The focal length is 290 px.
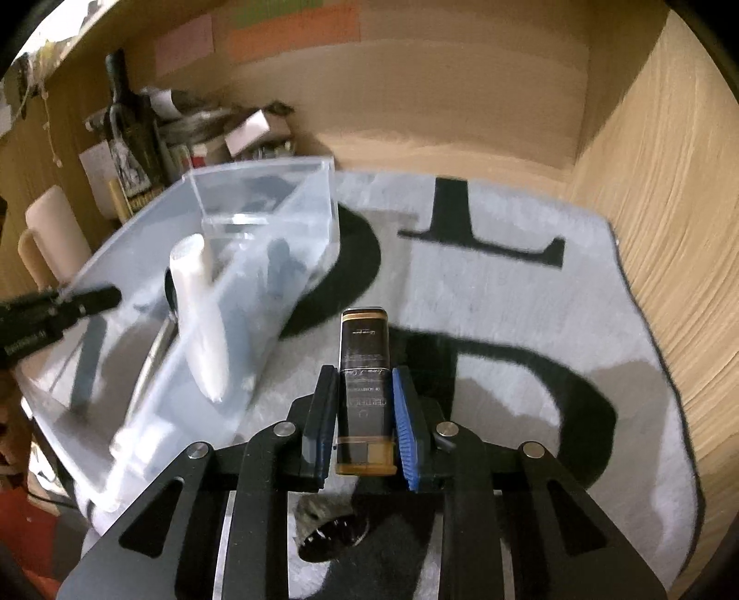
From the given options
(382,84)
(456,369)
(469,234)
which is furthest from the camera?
(382,84)

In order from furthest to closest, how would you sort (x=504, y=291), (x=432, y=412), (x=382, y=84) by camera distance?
(x=382, y=84)
(x=504, y=291)
(x=432, y=412)

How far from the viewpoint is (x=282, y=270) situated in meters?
0.173

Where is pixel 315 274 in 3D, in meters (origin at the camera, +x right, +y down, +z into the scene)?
(-0.037, -0.025, 0.228)

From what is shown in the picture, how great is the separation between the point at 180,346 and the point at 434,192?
30.8 cm

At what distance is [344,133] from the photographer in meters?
0.366

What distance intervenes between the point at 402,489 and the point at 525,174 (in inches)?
16.63

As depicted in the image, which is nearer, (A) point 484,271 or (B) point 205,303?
(B) point 205,303

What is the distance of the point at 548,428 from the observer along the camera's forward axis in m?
0.126

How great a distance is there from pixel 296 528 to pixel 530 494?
104mm

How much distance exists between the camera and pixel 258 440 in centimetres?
7.2

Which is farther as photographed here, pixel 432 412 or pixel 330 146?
pixel 330 146

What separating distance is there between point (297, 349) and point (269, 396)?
3.7 cm

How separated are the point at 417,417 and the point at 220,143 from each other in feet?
1.390

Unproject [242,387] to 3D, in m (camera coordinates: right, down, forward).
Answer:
(-0.066, 0.046, 0.145)

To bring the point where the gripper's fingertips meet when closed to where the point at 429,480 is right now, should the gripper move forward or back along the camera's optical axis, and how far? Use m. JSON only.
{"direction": "back", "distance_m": 0.066}

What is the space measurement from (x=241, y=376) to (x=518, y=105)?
0.435m

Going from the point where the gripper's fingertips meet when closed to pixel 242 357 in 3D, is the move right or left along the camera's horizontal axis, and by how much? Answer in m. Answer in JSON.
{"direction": "left", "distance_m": 0.064}

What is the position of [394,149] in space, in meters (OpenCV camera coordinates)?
(0.048, -0.229, 0.371)

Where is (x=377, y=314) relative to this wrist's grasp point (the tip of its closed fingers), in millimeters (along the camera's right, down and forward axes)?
(6, -32, 8)

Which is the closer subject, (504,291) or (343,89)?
(504,291)

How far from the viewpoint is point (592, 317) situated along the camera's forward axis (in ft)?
0.577

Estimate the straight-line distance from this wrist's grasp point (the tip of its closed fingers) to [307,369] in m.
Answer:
0.051

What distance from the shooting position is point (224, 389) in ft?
0.410

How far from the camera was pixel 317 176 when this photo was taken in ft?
0.637

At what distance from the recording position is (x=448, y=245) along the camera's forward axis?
0.246 meters

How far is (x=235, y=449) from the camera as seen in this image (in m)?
0.074
